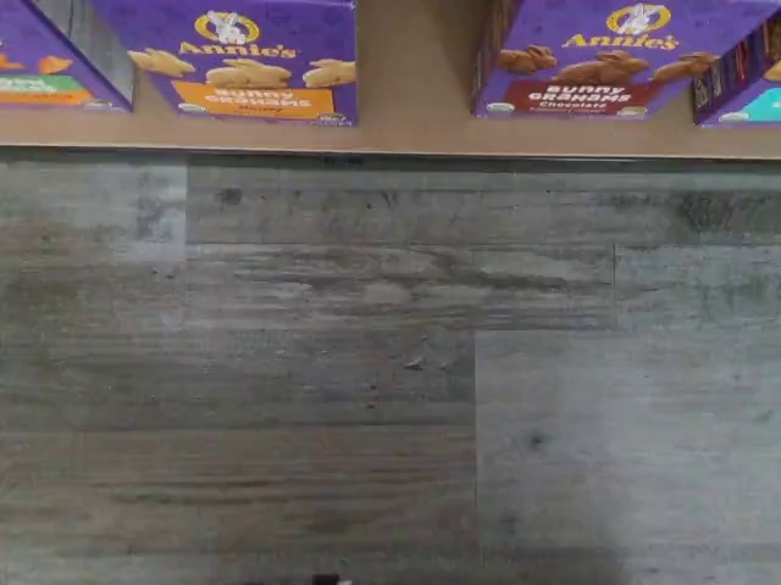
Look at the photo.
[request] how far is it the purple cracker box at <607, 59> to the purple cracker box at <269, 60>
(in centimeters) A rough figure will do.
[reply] It comes to 21 cm.
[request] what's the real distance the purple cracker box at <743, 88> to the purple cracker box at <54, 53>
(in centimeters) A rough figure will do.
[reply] About 45 cm.
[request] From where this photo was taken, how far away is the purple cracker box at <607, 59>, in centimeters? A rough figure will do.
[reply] Maybe 46 cm.
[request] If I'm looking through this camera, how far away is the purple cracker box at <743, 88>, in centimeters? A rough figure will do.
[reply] Its depth is about 51 cm.
